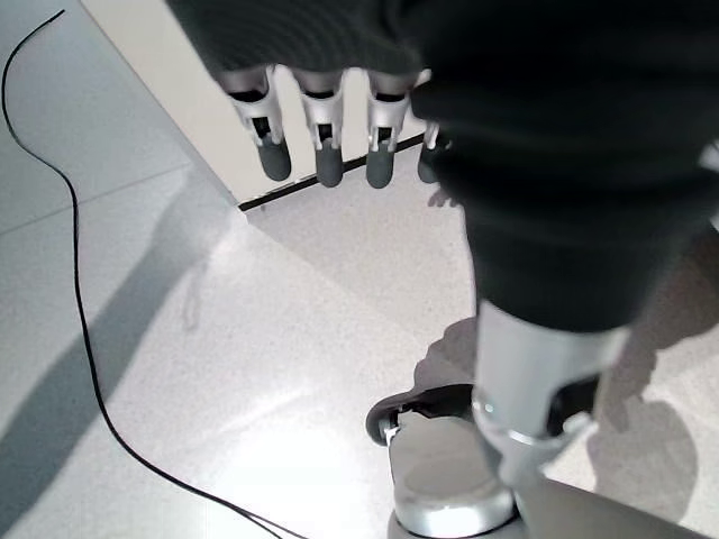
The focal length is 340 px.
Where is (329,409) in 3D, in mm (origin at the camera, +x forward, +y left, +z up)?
(493, 36, -158)

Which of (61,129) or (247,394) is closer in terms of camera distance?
(247,394)

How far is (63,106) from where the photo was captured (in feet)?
2.460

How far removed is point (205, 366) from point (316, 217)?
0.307 meters

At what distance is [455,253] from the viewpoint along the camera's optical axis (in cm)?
56.8

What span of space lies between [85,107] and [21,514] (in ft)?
2.505

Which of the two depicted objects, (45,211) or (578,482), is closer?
(578,482)

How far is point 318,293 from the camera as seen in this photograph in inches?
22.05

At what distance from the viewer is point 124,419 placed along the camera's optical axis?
51.2 cm

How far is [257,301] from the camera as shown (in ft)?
1.845

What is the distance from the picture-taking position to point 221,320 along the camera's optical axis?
21.82 inches

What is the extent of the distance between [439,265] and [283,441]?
1.169 ft

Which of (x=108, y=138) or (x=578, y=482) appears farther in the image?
(x=108, y=138)

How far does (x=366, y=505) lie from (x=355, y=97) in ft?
1.741

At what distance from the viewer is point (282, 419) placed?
493 mm

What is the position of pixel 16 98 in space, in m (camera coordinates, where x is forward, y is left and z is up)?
(0.775, 0.759, 0.449)

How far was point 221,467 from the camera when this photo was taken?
478 mm

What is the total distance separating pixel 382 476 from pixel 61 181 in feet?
2.578

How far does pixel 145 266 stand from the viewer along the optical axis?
59.7cm

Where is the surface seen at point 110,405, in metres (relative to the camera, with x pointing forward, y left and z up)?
(0.520, 0.364, -0.160)

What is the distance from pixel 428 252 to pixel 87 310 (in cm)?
57.3
